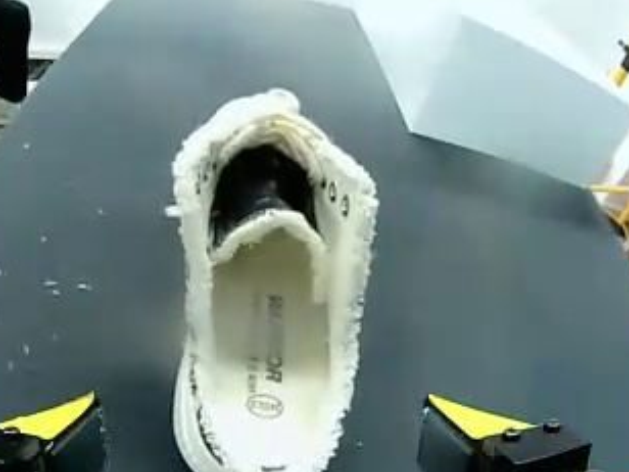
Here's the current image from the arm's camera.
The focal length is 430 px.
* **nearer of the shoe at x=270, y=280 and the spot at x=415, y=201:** the shoe at x=270, y=280
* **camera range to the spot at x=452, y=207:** 37.6 centimeters
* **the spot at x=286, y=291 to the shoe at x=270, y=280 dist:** 1.0 centimeters
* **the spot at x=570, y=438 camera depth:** 6.8 centimeters
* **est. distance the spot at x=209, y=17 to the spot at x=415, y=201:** 38.1 centimeters
